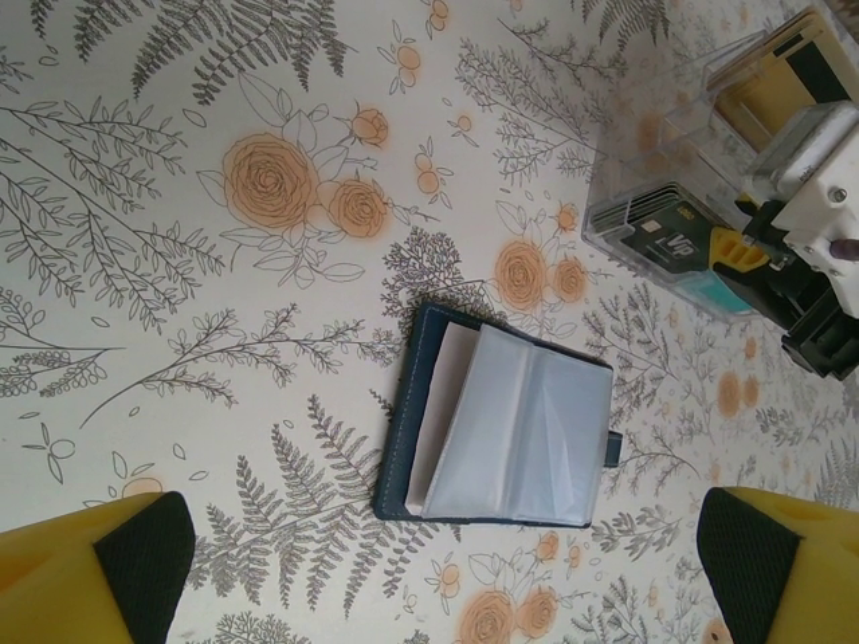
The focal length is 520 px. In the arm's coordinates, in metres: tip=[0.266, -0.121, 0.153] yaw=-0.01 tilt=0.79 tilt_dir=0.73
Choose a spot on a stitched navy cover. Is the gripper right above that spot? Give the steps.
Stitched navy cover: pixel (434, 315)
Going straight down, the gripper lands at: (231, 425)
Gap right in the image: about 0.093 m
Gap up in the image: about 0.045 m
Image right, in the arm's axes = (cos(yaw), sin(yaw)) = (cos(-0.01), sin(-0.01)) = (1.000, -0.010)
Image up, in the arm's axes = (-sin(yaw), cos(yaw)) = (0.010, 1.000)
Move = gap right * image right + gap up * image up = 0.093 * (1.000, -0.010) + 0.045 * (0.010, 1.000) = (0.093, 0.044) m
Target = tip + move = (0.266, -0.121) + (0.093, 0.044) = (0.359, -0.077) m
Length of the move = sqrt(0.093^2 + 0.044^2) = 0.103 m
Lined up (within 0.02 m)? 0.103 >= 0.02, so no
